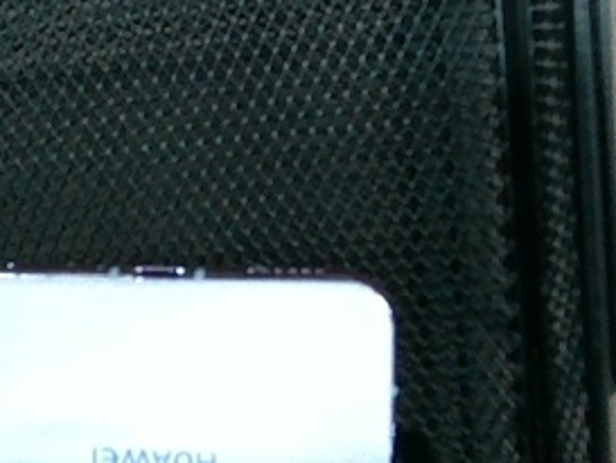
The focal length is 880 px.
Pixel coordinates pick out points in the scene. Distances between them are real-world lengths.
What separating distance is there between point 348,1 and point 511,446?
150 mm

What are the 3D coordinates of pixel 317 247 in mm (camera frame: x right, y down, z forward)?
(2, 5, 292)

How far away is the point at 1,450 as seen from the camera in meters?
0.142

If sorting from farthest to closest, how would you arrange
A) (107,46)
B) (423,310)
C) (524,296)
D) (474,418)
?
(423,310), (107,46), (474,418), (524,296)

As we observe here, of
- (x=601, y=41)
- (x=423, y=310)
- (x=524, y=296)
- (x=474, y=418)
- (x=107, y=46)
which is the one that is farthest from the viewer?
(x=423, y=310)

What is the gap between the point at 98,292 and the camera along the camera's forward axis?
14.2 centimetres

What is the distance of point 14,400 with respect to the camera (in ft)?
0.466

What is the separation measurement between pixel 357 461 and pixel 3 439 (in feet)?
0.189

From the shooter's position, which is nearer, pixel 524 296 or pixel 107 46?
pixel 524 296

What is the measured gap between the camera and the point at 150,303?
0.143 meters

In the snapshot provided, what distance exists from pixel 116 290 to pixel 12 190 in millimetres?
156

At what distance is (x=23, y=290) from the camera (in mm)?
142

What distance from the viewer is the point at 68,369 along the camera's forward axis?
0.467 ft

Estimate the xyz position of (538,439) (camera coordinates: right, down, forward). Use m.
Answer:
(0.043, 0.039, 0.173)

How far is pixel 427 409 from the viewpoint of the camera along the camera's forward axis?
0.305m

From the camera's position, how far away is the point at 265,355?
144mm

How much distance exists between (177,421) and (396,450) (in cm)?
3.6

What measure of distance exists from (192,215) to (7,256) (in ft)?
0.210

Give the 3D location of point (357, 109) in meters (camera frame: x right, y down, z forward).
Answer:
(0.016, -0.040, 0.283)

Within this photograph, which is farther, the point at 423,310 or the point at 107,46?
the point at 423,310

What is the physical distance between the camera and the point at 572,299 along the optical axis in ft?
0.497

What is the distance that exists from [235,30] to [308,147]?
0.045m

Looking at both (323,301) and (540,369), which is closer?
(323,301)
